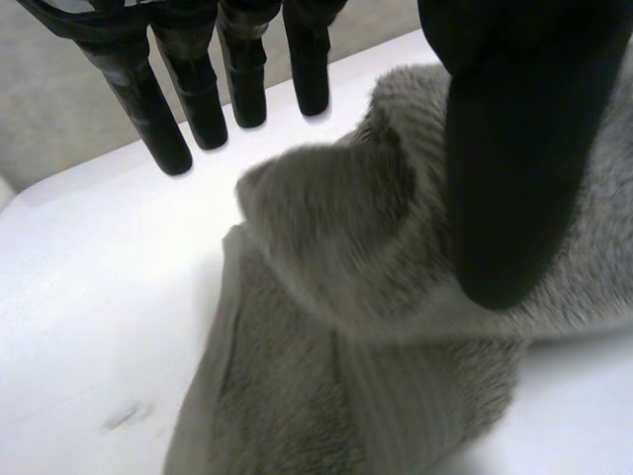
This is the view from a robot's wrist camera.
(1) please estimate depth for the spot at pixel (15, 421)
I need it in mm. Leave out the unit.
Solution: 219
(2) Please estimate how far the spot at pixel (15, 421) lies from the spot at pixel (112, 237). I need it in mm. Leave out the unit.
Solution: 203
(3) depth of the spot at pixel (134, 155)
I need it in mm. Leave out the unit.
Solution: 593
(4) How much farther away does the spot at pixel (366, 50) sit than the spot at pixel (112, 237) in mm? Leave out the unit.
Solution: 294
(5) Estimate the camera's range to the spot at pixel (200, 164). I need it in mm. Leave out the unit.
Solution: 480
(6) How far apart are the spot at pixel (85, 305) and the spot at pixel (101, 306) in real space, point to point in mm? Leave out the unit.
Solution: 19
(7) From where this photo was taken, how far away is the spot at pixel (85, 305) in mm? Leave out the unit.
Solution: 299
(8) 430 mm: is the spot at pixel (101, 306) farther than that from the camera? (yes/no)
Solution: No.
